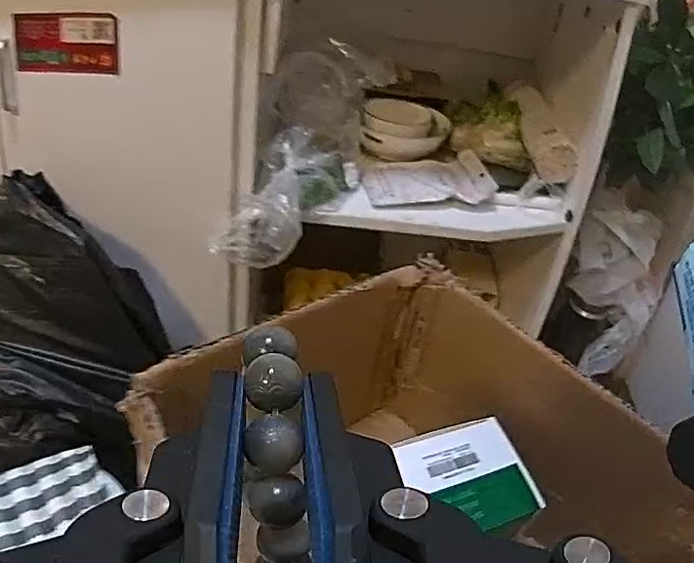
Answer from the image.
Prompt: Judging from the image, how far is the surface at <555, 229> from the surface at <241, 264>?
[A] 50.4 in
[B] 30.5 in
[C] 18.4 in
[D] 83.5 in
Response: [C] 18.4 in

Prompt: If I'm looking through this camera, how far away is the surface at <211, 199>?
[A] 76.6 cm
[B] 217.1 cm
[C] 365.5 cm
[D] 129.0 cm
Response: [A] 76.6 cm

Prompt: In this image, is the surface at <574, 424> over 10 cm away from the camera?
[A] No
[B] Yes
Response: [B] Yes

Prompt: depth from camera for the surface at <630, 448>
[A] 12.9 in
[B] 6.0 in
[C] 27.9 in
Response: [A] 12.9 in

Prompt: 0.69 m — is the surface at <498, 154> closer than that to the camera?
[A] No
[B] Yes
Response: [A] No

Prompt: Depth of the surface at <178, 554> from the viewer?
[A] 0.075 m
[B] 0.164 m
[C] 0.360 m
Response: [A] 0.075 m

